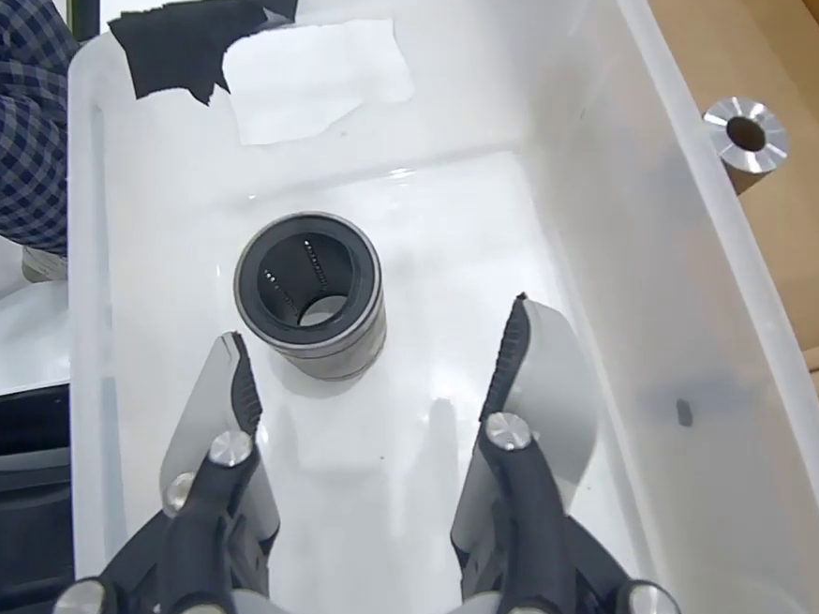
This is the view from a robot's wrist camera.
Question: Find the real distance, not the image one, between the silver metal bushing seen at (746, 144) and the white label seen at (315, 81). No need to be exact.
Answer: ~0.19 m

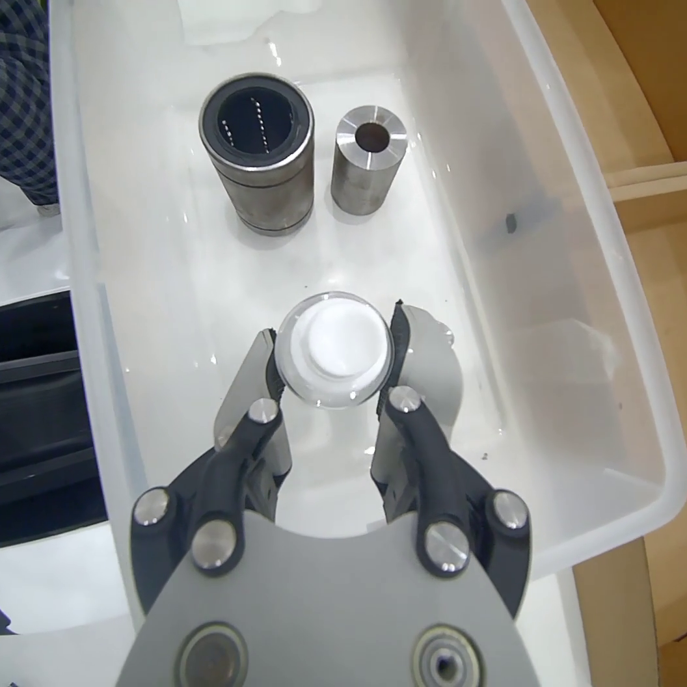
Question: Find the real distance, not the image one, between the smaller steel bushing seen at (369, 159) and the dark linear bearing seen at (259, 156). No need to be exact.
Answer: ~0.06 m

